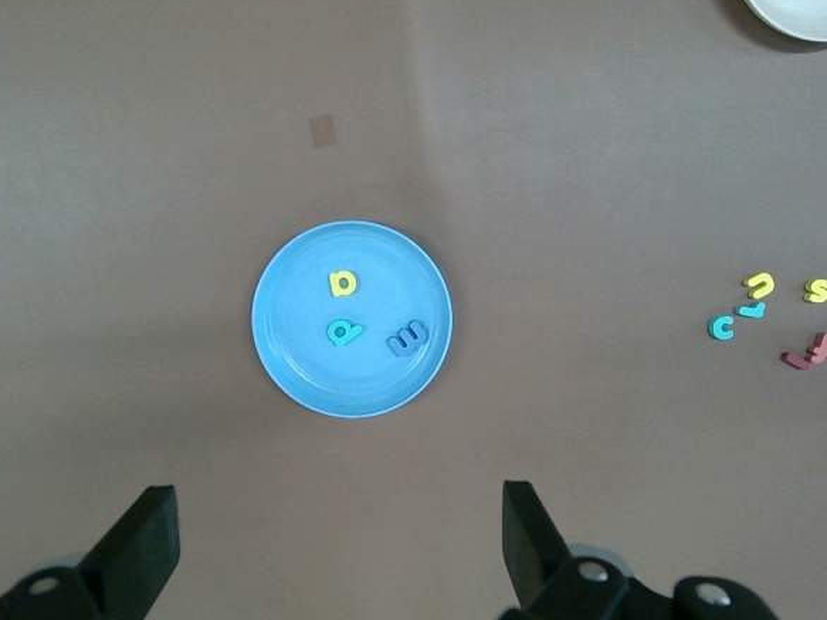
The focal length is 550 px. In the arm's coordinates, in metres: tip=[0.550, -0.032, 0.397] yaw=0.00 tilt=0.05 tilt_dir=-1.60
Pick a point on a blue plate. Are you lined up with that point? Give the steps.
Blue plate: at (352, 304)
Spot straight below the gripper: (368, 293)
Gap right in the picture ≈ -0.016 m
Gap up in the picture ≈ -0.011 m
Picture right, in the arm's axes = (cos(yaw), sin(yaw)) = (cos(0.00), sin(0.00)) = (1.000, 0.000)
Picture up, in the arm's axes = (-sin(yaw), cos(yaw)) = (0.000, 1.000)
Move = gap right × picture right + gap up × picture up = -0.016 × (1.000, 0.000) + (-0.011) × (0.000, 1.000) = (-0.016, -0.011) m
Goal = tip + move = (0.550, -0.032) + (-0.016, -0.011) = (0.534, -0.043) m
Length of the move = √((-0.016)² + (-0.011)²) = 0.019 m
Lined up (within 0.02 m)? 0.019 < 0.02, so yes
